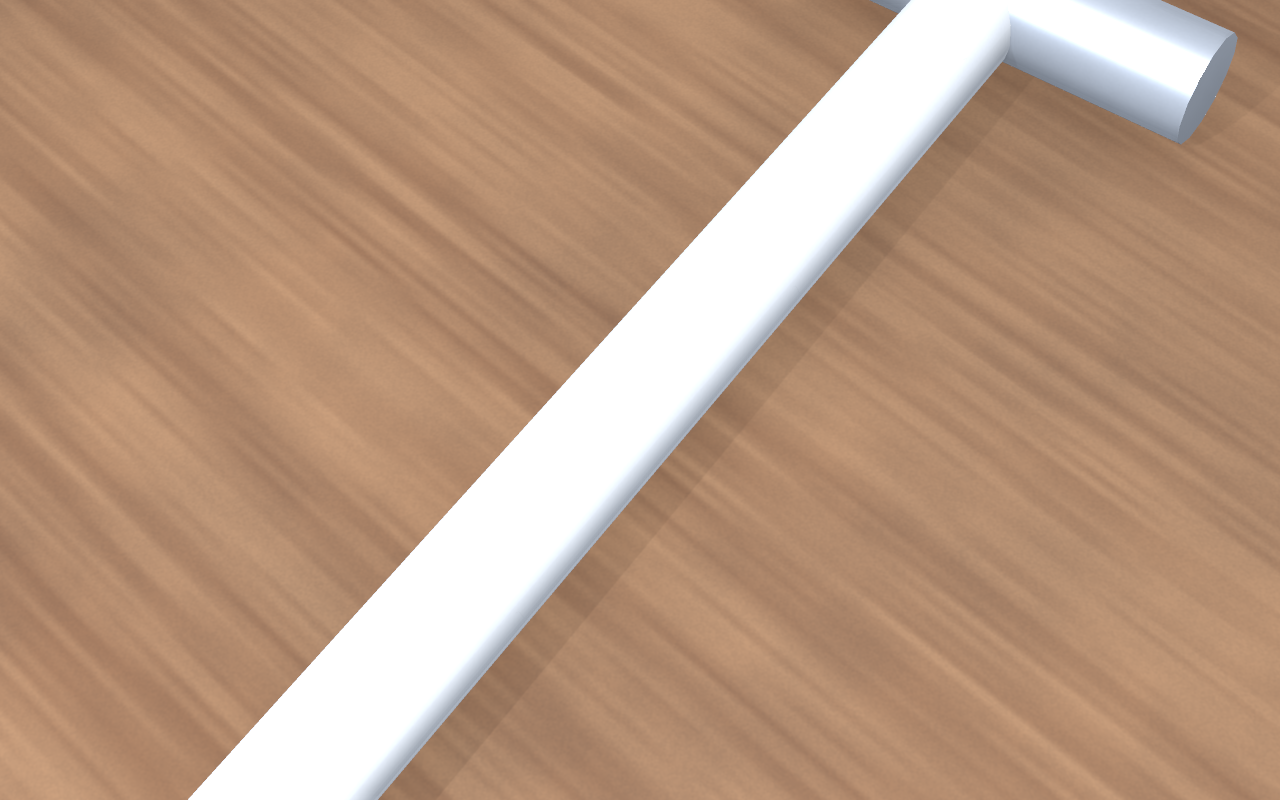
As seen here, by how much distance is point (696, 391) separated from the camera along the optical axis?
395mm

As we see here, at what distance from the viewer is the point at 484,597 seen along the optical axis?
0.364m

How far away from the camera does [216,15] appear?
0.486 metres

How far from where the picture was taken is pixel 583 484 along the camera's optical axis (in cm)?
37.8

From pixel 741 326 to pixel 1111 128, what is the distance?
0.115 metres

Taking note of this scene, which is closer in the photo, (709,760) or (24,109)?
(709,760)

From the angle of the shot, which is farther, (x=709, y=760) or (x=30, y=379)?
(x=30, y=379)

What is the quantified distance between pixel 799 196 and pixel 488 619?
0.373ft

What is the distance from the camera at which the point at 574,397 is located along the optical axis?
38.8cm

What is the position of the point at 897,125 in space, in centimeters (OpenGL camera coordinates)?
(5.5, 5.9, -43.1)

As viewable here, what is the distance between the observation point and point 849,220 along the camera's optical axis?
423 mm

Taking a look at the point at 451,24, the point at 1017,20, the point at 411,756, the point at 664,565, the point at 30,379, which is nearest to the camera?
the point at 411,756

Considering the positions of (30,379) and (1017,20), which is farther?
(1017,20)

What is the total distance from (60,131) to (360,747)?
18.9 cm

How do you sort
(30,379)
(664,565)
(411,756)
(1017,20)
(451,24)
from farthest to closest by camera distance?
1. (451,24)
2. (1017,20)
3. (30,379)
4. (664,565)
5. (411,756)

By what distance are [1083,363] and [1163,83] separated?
6.8 centimetres

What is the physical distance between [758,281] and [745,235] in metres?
0.011

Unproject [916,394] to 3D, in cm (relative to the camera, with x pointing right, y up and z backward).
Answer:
(5.7, 0.1, -41.7)

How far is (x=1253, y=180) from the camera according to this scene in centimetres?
45.0

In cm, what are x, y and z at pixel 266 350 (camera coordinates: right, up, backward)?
(-7.9, 1.0, -42.6)

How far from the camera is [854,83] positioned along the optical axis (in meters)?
0.436

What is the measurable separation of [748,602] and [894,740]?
39 mm

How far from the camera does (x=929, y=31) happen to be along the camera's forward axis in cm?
44.3
